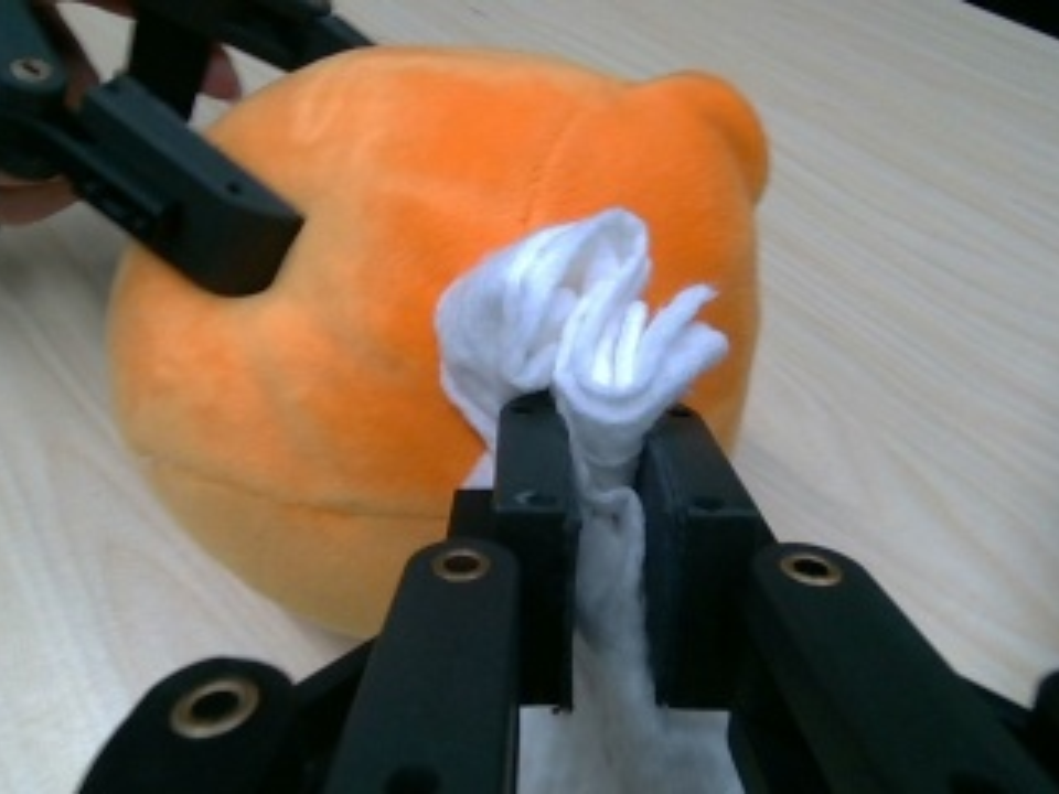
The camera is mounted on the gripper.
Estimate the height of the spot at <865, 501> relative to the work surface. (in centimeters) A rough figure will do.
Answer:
0 centimetres.
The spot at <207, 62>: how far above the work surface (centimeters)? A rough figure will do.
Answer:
8 centimetres.
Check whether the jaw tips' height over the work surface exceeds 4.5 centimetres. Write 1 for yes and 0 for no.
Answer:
1.
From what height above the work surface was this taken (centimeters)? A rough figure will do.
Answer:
18 centimetres.
